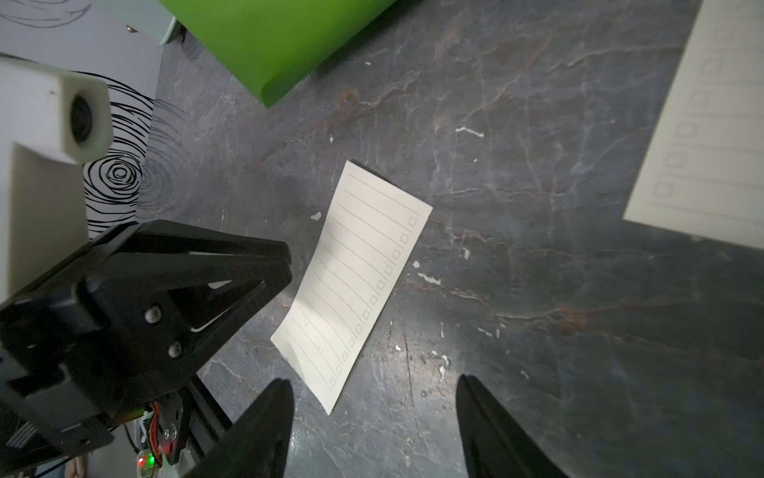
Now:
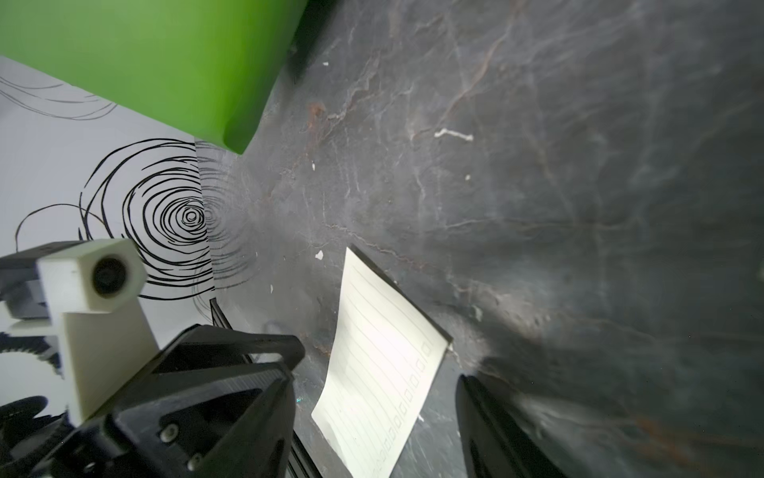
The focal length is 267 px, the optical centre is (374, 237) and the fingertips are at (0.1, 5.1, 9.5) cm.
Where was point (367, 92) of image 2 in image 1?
[403, 91]
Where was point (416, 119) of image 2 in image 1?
[442, 117]
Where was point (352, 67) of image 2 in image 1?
[394, 71]
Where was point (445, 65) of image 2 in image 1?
[472, 87]
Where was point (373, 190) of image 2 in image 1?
[393, 163]
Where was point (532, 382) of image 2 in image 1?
[498, 297]
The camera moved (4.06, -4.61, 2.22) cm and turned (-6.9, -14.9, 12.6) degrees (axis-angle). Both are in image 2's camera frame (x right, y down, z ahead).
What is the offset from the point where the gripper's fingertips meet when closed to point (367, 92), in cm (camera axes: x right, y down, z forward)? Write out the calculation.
Same point in image 1: (403, 91)
Lens distortion: small
With the camera's turn undone = (403, 91) rotated by (6.9, 14.9, -12.6) degrees = (440, 26)
Parallax in x = 440 - 367 = 73 px
Pixels from centre = 440 - 374 = 66 px
Depth = (focal length * move right - pixels from centre * move ahead) / parallax = (267 * 4.06 - 66 * 2.22) / 73 = (1084.02 - 146.52) / 73 = 937.5 / 73 = 12.8 cm
Right of the camera ≈ -0.3 cm
Down from the camera ≈ -6.5 cm
From the fingertips = (right, down, depth) - fingertips = (-0.3, -6.5, 12.8) - (0.1, 5.1, 9.5) = (-0.4, -11.6, 3.3) cm
Between the fingers? no
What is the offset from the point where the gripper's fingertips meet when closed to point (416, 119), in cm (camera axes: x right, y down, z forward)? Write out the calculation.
Same point in image 1: (442, 117)
Lens distortion: small
With the camera's turn undone = (442, 117) rotated by (6.9, 14.9, -12.6) degrees = (493, 39)
Parallax in y = 39 - 119 = -80 px
Pixels from centre = 39 - 237 = -198 px
Depth = (focal length * move down - pixels from centre * move ahead) / parallax = (267 * (-4.61) - (-198) * 2.22) / (-80) = (-1230.87 - (-439.56)) / (-80) = -791.31 / (-80) = 9.9 cm
Right of the camera ≈ 1.5 cm
Down from the camera ≈ -4.1 cm
From the fingertips = (right, down, depth) - fingertips = (1.5, -4.1, 9.9) - (0.1, 5.1, 9.5) = (1.4, -9.2, 0.4) cm
Between the fingers? no
